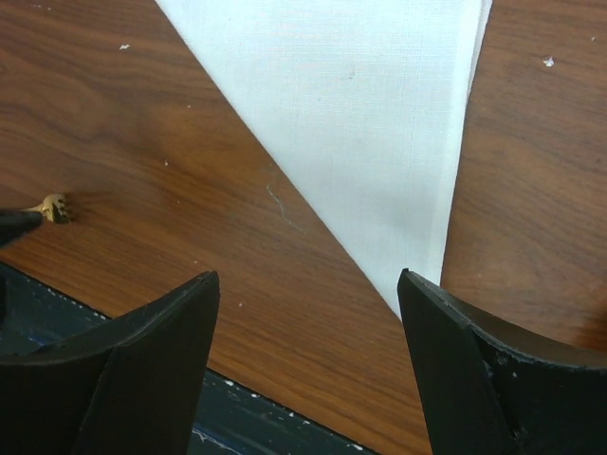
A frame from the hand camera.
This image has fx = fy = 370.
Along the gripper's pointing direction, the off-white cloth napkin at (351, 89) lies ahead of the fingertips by 13.1 cm.
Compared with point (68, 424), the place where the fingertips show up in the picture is higher.
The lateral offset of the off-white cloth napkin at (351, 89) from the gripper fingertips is 2.6 cm right.
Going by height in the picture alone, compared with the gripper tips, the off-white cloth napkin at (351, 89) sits higher.
